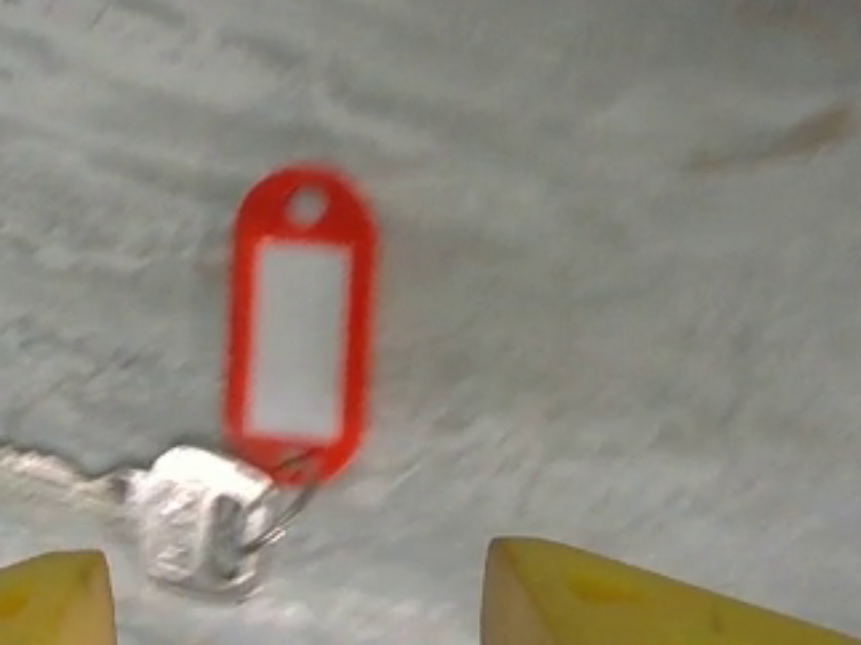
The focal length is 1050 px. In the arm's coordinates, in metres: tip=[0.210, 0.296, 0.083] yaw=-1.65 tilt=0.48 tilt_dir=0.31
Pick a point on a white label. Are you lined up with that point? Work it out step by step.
White label: at (299, 323)
Going straight down, the gripper lands at: (383, 437)
Gap right in the picture: about -0.012 m
Gap up in the picture: about 0.017 m
Picture right, in the arm's axes = (cos(yaw), sin(yaw)) = (cos(-1.65), sin(-1.65)) = (-0.079, -0.997)
Picture up, in the arm's axes = (-sin(yaw), cos(yaw)) = (0.997, -0.079)
Move = gap right * picture right + gap up * picture up = -0.012 * (-0.079, -0.997) + 0.017 * (0.997, -0.079) = (0.018, 0.011) m
Goal = tip + move = (0.210, 0.296) + (0.018, 0.011) = (0.228, 0.307) m
Distance to move = sqrt(0.018^2 + 0.011^2) = 0.021 m
Lined up (within 0.02 m)? 0.021 >= 0.02, so no
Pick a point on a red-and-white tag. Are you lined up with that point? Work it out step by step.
Red-and-white tag: at (305, 235)
Going straight down, the gripper lands at: (383, 437)
Gap right in the picture: about -0.012 m
Gap up in the picture: about 0.031 m
Picture right, in the arm's axes = (cos(yaw), sin(yaw)) = (cos(-1.65), sin(-1.65)) = (-0.079, -0.997)
Picture up, in the arm's axes = (-sin(yaw), cos(yaw)) = (0.997, -0.079)
Move = gap right * picture right + gap up * picture up = -0.012 * (-0.079, -0.997) + 0.031 * (0.997, -0.079) = (0.032, 0.010) m
Goal = tip + move = (0.210, 0.296) + (0.032, 0.010) = (0.242, 0.306) m
Distance to move = sqrt(0.032^2 + 0.010^2) = 0.034 m
Lined up (within 0.02 m)? 0.034 >= 0.02, so no
